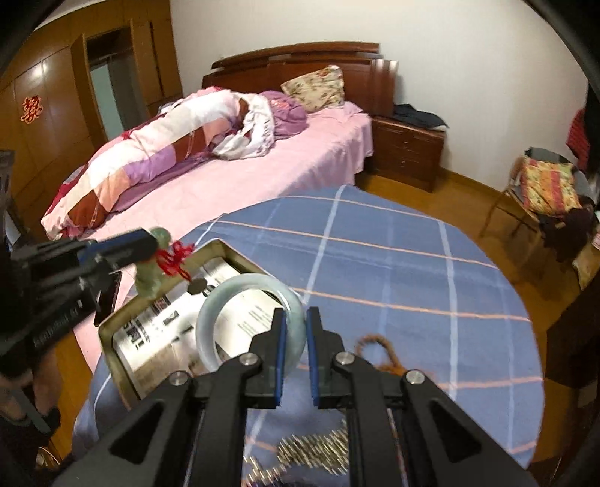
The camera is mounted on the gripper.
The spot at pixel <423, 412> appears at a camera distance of 4.4 centimeters.
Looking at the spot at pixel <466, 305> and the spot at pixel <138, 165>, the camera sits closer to the spot at pixel <466, 305>.
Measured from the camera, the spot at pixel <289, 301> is 12.5 centimeters away.
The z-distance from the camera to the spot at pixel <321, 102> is 130.5 centimeters.
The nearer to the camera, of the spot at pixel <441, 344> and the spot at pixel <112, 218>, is the spot at pixel <441, 344>.
